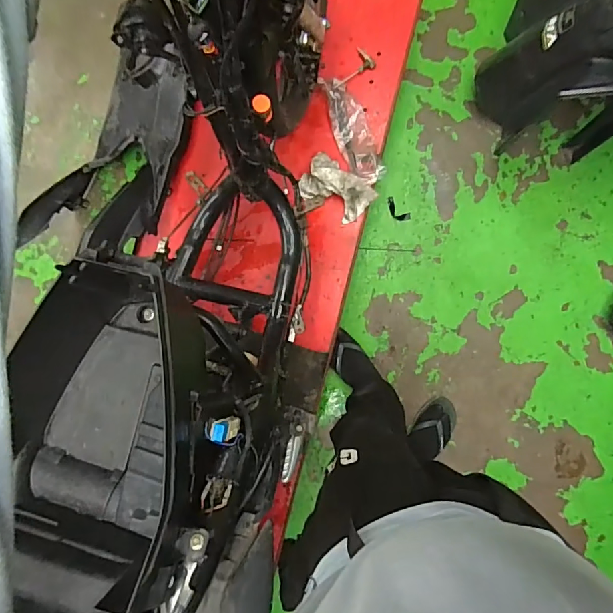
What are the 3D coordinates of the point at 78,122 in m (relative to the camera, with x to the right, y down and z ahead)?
(-0.775, -0.625, 1.503)

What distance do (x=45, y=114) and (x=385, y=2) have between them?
3.875ft

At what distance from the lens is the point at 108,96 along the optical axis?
1.47m

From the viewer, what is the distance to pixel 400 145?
51.78 inches

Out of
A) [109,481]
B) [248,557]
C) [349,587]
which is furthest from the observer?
[248,557]

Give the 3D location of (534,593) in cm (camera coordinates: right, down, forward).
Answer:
(12.2, 15.4, 23.6)

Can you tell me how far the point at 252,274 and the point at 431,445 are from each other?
26.73 inches

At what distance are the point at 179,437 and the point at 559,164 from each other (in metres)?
1.25

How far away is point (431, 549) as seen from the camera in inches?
11.77

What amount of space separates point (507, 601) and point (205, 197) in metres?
0.93

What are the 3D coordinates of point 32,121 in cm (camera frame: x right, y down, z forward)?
(-95.6, -64.6, 154.3)

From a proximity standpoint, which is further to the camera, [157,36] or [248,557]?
[248,557]

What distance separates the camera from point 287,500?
1.16 meters

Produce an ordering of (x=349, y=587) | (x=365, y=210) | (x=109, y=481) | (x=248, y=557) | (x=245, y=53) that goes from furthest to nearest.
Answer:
1. (x=365, y=210)
2. (x=248, y=557)
3. (x=245, y=53)
4. (x=109, y=481)
5. (x=349, y=587)

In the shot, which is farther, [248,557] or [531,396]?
[531,396]

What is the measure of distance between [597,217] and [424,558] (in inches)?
48.92

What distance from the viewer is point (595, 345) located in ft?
4.01

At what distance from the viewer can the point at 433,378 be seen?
4.160 ft

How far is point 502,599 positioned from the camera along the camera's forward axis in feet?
0.78

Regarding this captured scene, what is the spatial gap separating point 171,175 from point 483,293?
3.078ft

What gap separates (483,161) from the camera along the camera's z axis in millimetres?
1272

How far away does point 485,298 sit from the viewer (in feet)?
4.13

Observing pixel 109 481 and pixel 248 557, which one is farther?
pixel 248 557
